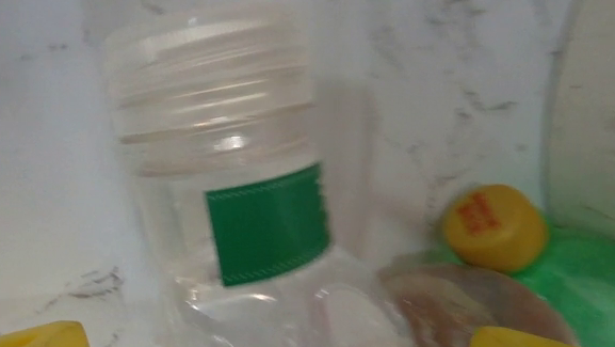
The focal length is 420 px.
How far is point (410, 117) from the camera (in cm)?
14.0
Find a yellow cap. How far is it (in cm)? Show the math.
Position in the image: (492, 226)
Edges: (461, 196), (529, 264)
Size in pixels = sqrt((529 - 461)^2 + (264 - 196)^2) = 96 px
True size: about 3.2 cm
Depth = focal length * true size / size in pixels = 420 * 3.2 / 96 = 14.0 cm
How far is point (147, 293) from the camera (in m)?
0.118
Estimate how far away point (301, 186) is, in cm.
8.1
